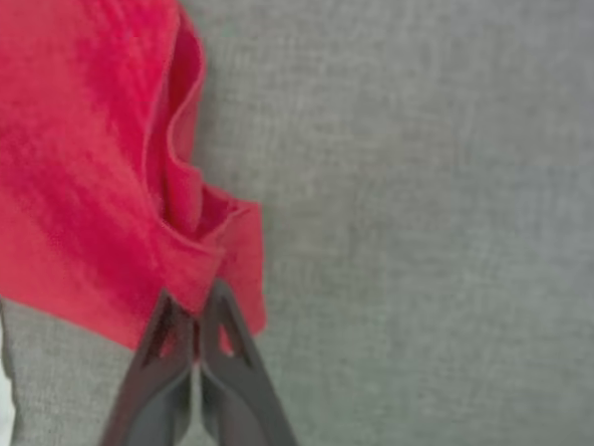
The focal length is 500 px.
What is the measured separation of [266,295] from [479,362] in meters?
0.060

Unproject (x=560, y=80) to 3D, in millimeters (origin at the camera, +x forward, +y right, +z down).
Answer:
(147, 68, -37)

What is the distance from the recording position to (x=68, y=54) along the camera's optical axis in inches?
4.74

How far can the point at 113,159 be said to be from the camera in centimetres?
12.2

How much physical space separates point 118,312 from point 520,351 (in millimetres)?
108

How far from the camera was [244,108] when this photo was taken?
13.2cm

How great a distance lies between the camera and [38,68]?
11.9cm

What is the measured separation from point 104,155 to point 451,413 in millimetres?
116

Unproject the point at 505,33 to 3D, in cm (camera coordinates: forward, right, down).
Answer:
(14.5, 5.3, -4.9)

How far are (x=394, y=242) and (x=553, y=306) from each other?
46 millimetres

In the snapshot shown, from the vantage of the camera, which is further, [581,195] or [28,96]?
[581,195]

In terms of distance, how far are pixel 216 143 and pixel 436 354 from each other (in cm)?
8.2

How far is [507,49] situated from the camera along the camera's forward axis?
0.475 ft

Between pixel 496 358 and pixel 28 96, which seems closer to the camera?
pixel 28 96

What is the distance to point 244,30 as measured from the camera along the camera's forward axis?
13.2 cm

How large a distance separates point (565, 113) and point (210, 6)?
0.098 meters

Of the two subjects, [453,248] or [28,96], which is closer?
[28,96]

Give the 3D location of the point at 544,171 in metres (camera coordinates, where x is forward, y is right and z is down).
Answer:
(0.145, 0.064, -0.013)

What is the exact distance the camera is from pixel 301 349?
0.443 feet

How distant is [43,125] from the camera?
119mm

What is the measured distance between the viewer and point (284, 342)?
0.134 metres
